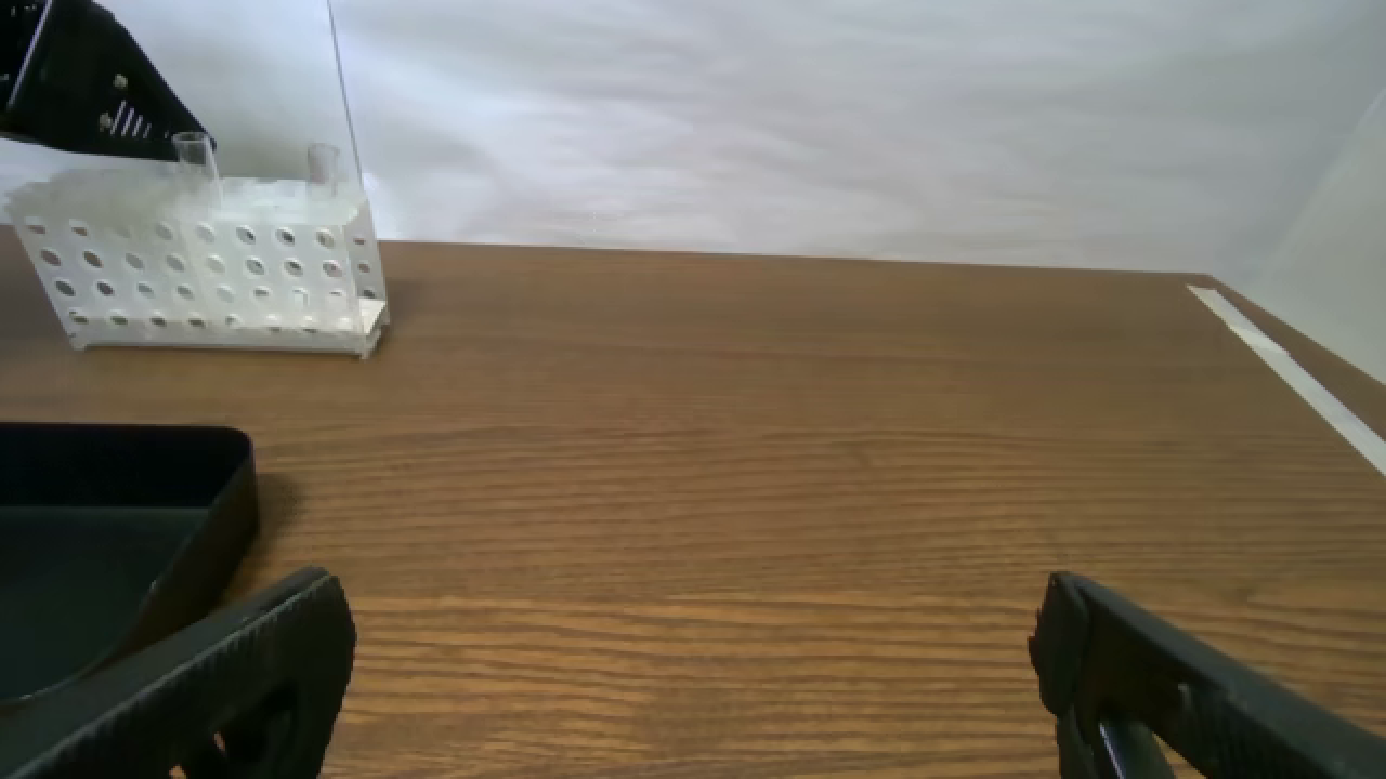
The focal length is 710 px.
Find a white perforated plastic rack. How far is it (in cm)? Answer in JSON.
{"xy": [189, 258], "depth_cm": 40.4}
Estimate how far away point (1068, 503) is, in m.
0.382
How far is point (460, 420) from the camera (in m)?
0.398
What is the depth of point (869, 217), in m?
0.621
